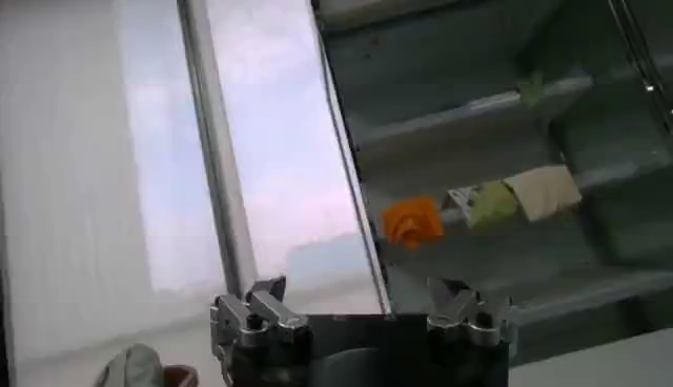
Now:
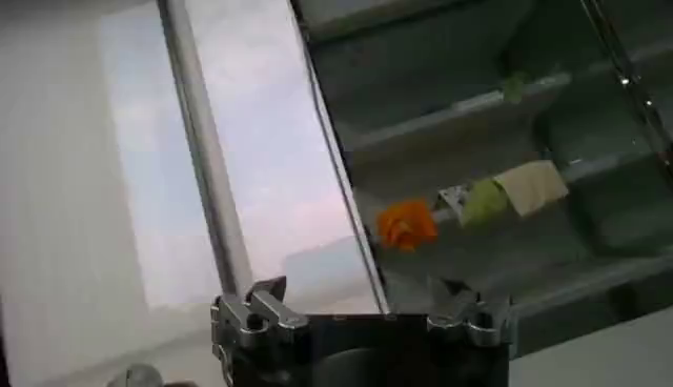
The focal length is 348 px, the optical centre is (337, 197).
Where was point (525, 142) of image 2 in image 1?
[540, 145]
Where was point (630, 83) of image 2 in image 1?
[655, 90]
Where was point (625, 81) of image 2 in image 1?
[650, 88]
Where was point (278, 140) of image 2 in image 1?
[288, 130]
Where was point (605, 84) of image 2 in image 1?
[628, 89]
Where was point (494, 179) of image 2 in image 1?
[505, 181]
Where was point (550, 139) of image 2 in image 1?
[566, 143]
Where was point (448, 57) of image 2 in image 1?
[466, 54]
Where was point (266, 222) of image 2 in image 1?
[272, 212]
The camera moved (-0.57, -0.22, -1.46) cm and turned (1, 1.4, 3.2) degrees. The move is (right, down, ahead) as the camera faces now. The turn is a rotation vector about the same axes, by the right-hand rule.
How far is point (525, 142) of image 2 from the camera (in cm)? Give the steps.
Match in image 1: (540, 145)
Lens distortion: small
Without the rotation = (540, 145) rotated by (-1, -1.4, -3.2) degrees = (525, 141)
Parallax in y = 141 - 142 = -1 px, too small to triangulate
Depth ~ 160.9 cm
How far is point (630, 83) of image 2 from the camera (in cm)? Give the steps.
Match in image 1: (655, 90)
Lens distortion: small
Without the rotation = (655, 90) rotated by (-1, -1.4, -3.2) degrees = (632, 82)
Parallax in x = 632 - 630 = 2 px, too small to triangulate
Depth ~ 109.7 cm
